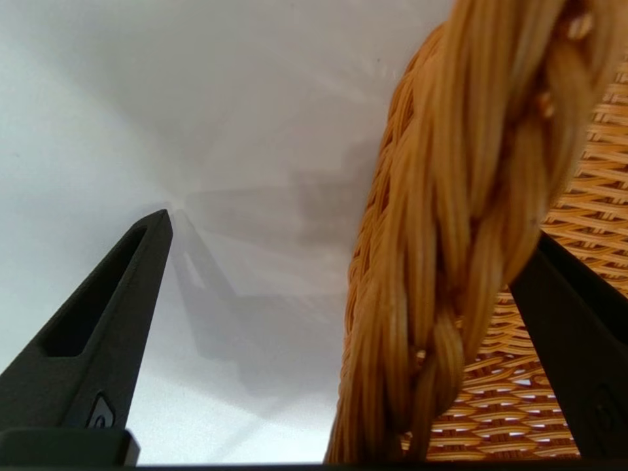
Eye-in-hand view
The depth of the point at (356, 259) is 155 millimetres.
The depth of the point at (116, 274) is 94 millimetres.
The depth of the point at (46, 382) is 67 millimetres.
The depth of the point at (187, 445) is 196 millimetres.
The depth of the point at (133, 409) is 177 millimetres.
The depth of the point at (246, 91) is 120 millimetres.
